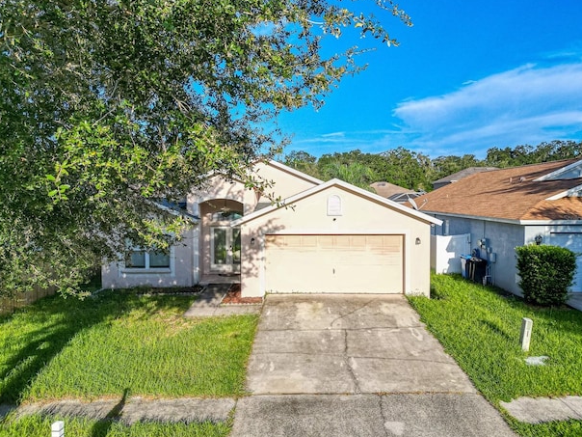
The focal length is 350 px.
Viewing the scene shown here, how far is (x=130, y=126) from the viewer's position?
13.6 feet

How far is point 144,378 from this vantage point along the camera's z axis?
20.1 feet

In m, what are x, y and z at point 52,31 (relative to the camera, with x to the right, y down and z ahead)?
(-2.99, -2.34, 4.34)

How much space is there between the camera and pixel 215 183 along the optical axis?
1352cm

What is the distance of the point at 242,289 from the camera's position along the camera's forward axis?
37.5ft

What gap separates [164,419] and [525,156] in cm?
8318

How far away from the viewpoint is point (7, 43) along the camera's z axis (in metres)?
3.82

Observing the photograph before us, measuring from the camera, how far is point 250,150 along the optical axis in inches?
261

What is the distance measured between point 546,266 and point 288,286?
25.2ft

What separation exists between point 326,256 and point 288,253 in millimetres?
1264

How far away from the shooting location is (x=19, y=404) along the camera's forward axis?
552 centimetres

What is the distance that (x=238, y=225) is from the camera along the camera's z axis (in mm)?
11411

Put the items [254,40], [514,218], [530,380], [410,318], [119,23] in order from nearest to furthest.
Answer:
[119,23], [254,40], [530,380], [410,318], [514,218]

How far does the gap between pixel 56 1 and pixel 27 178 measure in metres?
2.28

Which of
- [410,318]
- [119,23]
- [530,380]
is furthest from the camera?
[410,318]

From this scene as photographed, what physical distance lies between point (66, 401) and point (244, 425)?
3002 mm

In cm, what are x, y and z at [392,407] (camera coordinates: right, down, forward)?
(156, 291, 534)

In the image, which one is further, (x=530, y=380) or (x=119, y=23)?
(x=530, y=380)

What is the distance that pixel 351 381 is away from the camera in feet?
20.0

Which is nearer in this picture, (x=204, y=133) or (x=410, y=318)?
(x=204, y=133)

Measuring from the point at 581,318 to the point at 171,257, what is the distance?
12657 millimetres

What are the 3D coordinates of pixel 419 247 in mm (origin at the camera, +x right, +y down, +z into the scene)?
(4172, 940, 11240)

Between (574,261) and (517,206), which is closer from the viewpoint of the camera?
(574,261)
